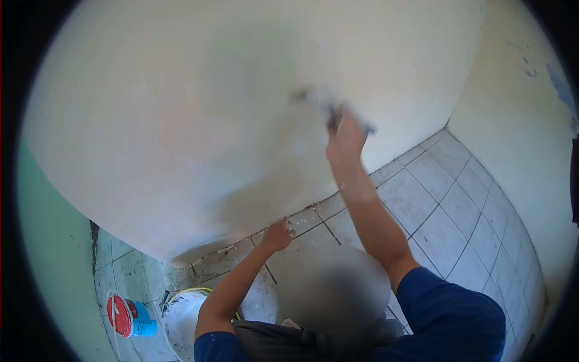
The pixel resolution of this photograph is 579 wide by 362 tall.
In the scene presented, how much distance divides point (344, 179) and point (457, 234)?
93.8 cm

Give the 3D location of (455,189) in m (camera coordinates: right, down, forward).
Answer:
(0.998, 0.067, 0.904)

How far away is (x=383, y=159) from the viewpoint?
37.11 inches

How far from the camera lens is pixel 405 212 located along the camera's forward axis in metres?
0.809

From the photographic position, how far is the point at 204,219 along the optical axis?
20.33 inches

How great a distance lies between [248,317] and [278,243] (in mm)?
389

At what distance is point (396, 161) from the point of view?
1.027 meters

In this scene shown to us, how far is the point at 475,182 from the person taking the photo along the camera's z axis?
933 millimetres

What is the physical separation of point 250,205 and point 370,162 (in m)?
0.620

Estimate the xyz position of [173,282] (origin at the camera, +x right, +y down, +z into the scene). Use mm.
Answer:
(-567, 453, 573)

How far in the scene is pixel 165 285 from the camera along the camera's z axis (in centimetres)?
55.0

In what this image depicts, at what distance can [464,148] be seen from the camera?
117.1 cm

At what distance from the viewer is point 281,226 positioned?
1.695ft

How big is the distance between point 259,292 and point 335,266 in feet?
1.046

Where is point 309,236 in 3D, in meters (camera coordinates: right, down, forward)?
(0.032, 0.243, 0.769)

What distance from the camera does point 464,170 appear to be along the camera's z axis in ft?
3.293

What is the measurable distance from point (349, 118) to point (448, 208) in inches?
38.22

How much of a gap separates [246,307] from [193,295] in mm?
233
